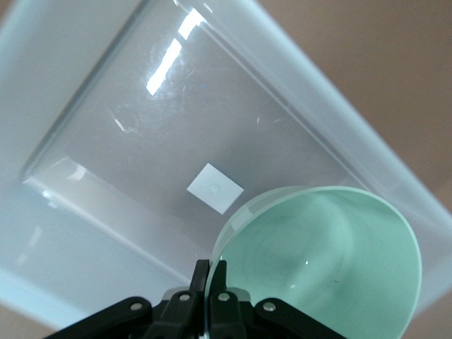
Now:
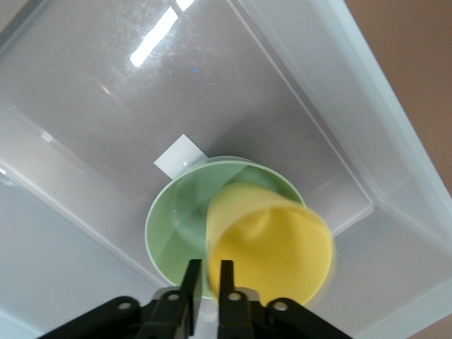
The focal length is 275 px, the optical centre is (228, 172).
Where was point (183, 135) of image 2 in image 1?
[208, 164]
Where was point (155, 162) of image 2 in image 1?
[187, 189]
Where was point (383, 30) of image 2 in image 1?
[362, 56]
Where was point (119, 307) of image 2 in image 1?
on the gripper
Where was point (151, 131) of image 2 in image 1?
[182, 163]
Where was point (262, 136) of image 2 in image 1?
[273, 156]
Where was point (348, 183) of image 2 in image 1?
[354, 185]
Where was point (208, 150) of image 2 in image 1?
[230, 173]
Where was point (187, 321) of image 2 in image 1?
on the gripper
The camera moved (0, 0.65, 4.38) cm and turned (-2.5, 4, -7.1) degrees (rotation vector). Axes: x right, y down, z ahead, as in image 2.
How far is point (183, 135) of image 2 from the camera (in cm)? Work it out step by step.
Match in image 1: (208, 164)
Lens distortion: small
Corrected for the turn = (208, 164) rotated by (2.5, -4, 7.1) degrees = (190, 148)
Parallax in y = 148 − 135 = 13 px
Pixels from centre = 148 − 172 = -24 px
Depth = (focal length × move down − pixels from centre × move ahead) ÷ parallax = (275 × 0.65 − (-24) × 4.38) ÷ 13 = (178.75 − (-105.12)) ÷ 13 = 283.87 ÷ 13 = 21.8 cm
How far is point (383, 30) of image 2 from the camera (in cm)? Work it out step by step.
Match in image 1: (362, 56)
Lens distortion: small
Corrected for the turn = (362, 56) rotated by (2.5, -4, 7.1) degrees = (355, 62)
Parallax in y = 62 − 30 = 32 px
Pixels from centre = 62 − 172 = -110 px
Depth = (focal length × move down − pixels from centre × move ahead) ÷ parallax = (275 × 0.65 − (-110) × 4.38) ÷ 32 = (178.75 − (-481.8)) ÷ 32 = 660.55 ÷ 32 = 20.6 cm
